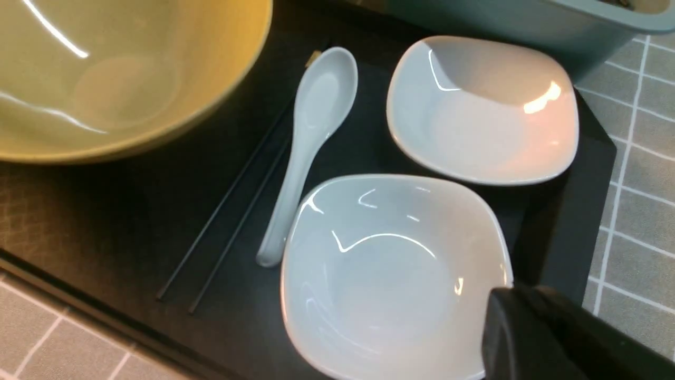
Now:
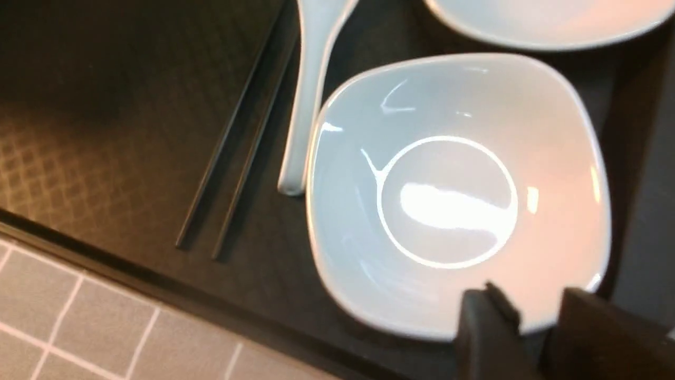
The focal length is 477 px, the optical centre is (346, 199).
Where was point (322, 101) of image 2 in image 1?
[302, 195]
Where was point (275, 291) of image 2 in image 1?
[239, 346]
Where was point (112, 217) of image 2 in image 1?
[101, 266]
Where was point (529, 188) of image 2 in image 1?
[456, 278]
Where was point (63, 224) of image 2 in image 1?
[54, 267]
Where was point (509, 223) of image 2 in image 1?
[441, 308]
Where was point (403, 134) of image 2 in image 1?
[365, 228]
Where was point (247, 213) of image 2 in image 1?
[225, 277]
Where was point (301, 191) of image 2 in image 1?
[276, 263]
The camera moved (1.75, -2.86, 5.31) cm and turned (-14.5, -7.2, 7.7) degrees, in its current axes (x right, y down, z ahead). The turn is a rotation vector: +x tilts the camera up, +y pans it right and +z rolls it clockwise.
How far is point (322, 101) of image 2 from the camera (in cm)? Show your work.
Match in image 1: (302, 195)
Lens distortion: small
Without the rotation = (302, 195) rotated by (14.5, 7.2, -7.7) degrees = (353, 74)
Disparity in x = 353 - 322 = 31 px
Pixels from centre = 353 - 346 = 7 px
Depth = (focal length · move right - pixels from centre · move ahead) / disparity = (477 · 1.75 - 7 · 5.31) / 31 = (834.75 - 37.17) / 31 = 797.58 / 31 = 25.7 cm
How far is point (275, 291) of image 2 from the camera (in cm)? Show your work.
Match in image 1: (239, 346)
Lens distortion: small
Without the rotation = (239, 346) rotated by (14.5, 7.2, -7.7) degrees = (315, 228)
Disparity in y = 228 - 291 = -63 px
Pixels from centre = 228 - 199 = 29 px
Depth = (focal length · move down - pixels from centre · move ahead) / disparity = (477 · (-2.86) - 29 · 5.31) / (-63) = (-1364.22 - 153.99) / (-63) = -1518.21 / (-63) = 24.1 cm
